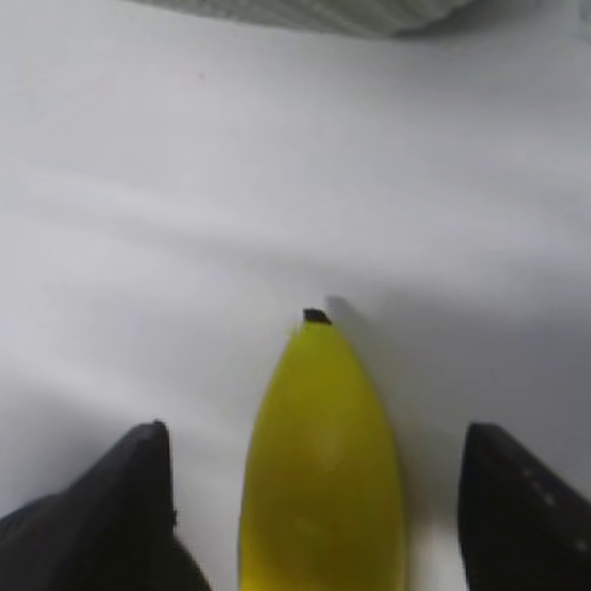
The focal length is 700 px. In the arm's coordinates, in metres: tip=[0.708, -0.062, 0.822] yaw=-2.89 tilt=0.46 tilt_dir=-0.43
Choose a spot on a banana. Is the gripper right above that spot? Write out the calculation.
Banana: pixel (324, 505)
Going straight down, the gripper lands at: (336, 469)
Gap right in the picture ≈ -0.002 m
Gap up in the picture ≈ -0.007 m
Picture right, in the arm's axes = (cos(yaw), sin(yaw)) = (cos(-2.89), sin(-2.89)) = (-0.969, -0.249)
Picture up, in the arm's axes = (-sin(yaw), cos(yaw)) = (0.249, -0.969)
Move = gap right × picture right + gap up × picture up = -0.002 × (-0.969, -0.249) + (-0.007) × (0.249, -0.969) = (0.000, 0.007) m
Target = tip + move = (0.708, -0.062) + (0.000, 0.007) = (0.708, -0.055) m
Length of the move = √(0.000² + 0.007²) = 0.007 m
Lined up (within 0.02 m)? 0.007 < 0.02, so yes
